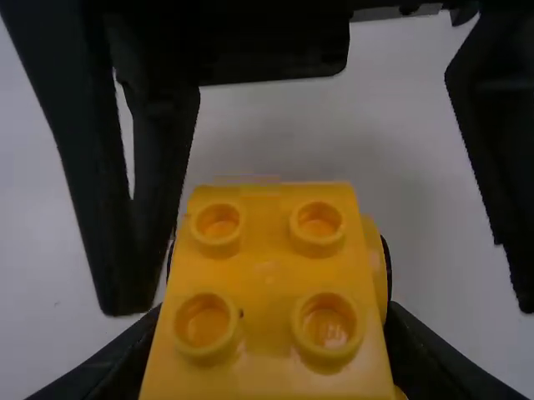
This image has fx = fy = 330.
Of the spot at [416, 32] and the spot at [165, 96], the spot at [165, 96] is higher.
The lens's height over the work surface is 10.5 cm.
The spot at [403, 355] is 2.8 cm above the work surface.
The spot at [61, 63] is 7.9 cm above the work surface.
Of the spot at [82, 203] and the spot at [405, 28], the spot at [82, 203] is higher.
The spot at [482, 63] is 6.4 cm above the work surface.
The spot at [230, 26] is 6.6 cm above the work surface.
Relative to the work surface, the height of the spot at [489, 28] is 7.2 cm.
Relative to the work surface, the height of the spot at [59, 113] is 7.2 cm.
